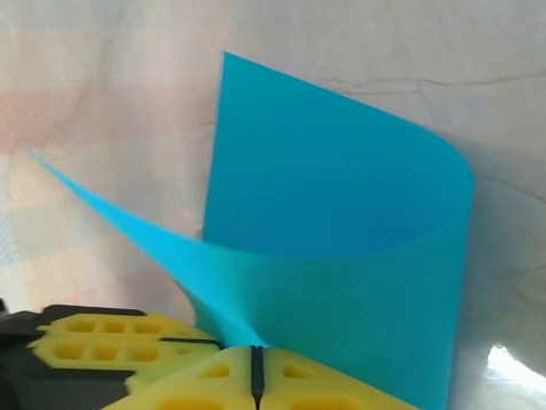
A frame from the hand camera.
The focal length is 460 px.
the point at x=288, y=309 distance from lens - 85 mm
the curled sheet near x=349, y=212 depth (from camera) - 110 mm
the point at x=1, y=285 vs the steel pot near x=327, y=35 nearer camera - No steel pot in this image
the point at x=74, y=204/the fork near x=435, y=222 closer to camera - Not in this picture
